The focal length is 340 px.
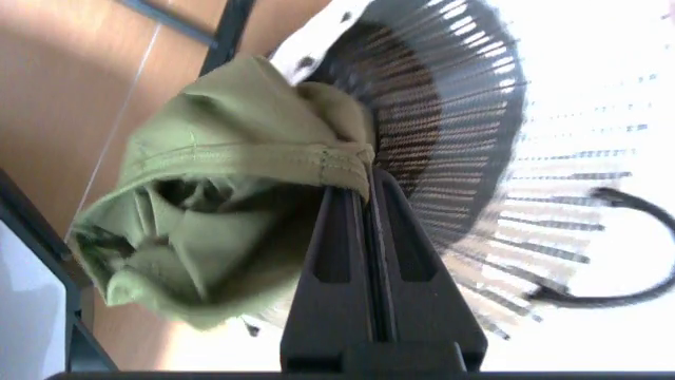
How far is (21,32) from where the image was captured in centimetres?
44.0

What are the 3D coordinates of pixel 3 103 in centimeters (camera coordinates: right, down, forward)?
(-44.5, -11.7, 44.6)

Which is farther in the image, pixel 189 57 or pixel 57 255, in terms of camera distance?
pixel 189 57

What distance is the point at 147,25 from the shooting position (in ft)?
1.631

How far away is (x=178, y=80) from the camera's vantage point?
0.528 meters

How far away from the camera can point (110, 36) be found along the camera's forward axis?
1.580 ft

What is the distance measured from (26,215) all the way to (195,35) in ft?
1.151

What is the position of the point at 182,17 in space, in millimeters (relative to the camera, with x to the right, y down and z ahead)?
(-236, -267, 516)

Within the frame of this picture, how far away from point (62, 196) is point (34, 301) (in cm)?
19.9

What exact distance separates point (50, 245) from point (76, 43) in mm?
310

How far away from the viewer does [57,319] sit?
1.129ft

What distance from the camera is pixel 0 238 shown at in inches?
11.64

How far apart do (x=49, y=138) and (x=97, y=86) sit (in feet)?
0.325

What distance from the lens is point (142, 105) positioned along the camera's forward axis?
1.683 feet

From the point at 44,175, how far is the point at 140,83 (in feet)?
0.611

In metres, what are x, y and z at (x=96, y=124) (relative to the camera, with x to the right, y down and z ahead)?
(-0.353, -0.099, 0.493)

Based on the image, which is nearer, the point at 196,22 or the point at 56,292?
the point at 56,292

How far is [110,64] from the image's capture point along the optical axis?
488 millimetres

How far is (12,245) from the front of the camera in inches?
11.78

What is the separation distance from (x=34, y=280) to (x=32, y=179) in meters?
0.223
